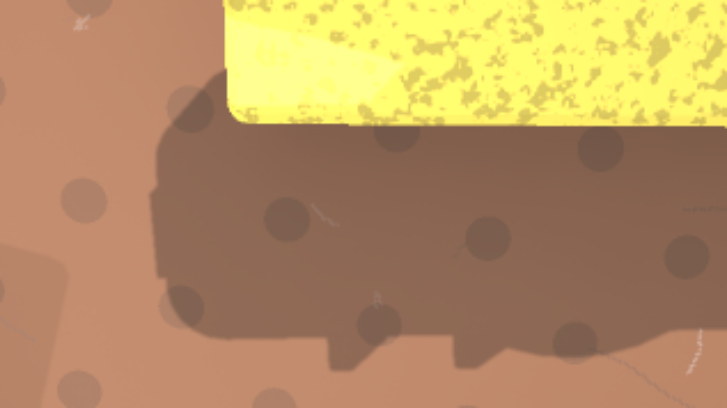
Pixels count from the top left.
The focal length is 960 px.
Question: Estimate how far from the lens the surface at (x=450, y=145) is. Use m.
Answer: 0.188 metres.

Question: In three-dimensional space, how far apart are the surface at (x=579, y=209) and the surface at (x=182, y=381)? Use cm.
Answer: 8.8 centimetres.

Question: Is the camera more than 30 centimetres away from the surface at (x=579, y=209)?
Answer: No.

